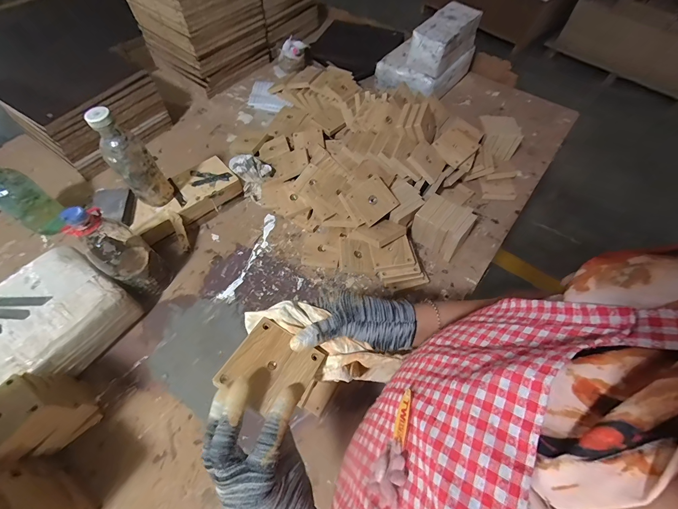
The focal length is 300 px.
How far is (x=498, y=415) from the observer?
0.162 metres

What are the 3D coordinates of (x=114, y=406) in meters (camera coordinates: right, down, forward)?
(-0.399, 0.270, 0.542)

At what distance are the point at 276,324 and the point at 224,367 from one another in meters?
0.069

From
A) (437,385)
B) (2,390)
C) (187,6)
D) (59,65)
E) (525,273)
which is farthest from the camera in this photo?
(525,273)

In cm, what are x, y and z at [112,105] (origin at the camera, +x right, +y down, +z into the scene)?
(-53.7, -35.3, 72.3)

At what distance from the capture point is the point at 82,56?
26.07 inches

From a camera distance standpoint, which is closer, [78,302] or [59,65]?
[78,302]

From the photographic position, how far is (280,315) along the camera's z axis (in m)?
0.345

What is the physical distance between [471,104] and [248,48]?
0.807 metres

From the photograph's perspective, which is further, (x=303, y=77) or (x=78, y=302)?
(x=303, y=77)

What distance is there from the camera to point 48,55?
0.650m

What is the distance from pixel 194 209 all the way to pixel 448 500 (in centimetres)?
71.6

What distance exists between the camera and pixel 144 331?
0.610m

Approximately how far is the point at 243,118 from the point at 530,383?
104.2 cm

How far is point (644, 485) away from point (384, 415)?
0.470 feet

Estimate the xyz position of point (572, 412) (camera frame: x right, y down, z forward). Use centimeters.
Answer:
(12.1, 8.2, 15.8)

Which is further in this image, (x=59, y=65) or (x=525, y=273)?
(x=525, y=273)

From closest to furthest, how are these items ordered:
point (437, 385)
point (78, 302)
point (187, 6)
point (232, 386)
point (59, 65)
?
point (437, 385) < point (232, 386) < point (78, 302) < point (59, 65) < point (187, 6)

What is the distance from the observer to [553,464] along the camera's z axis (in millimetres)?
141

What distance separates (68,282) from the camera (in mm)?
554

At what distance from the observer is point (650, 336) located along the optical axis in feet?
0.517

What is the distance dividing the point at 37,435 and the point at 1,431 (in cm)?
5.8

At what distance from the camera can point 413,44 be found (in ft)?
3.069
